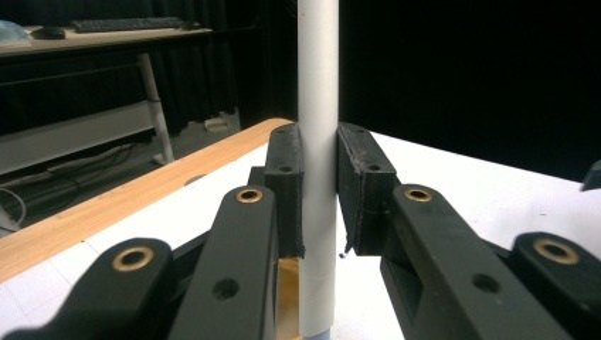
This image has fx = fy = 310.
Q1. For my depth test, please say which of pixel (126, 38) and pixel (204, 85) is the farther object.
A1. Pixel (204, 85)

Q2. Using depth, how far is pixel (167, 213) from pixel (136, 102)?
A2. ~1.53 metres

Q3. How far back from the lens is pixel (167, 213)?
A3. ~0.33 metres

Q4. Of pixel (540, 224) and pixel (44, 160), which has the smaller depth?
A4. Pixel (540, 224)

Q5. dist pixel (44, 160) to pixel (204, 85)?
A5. ~1.06 metres

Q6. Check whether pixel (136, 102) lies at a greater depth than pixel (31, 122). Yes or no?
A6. Yes

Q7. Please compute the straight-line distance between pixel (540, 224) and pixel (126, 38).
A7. ~1.19 metres

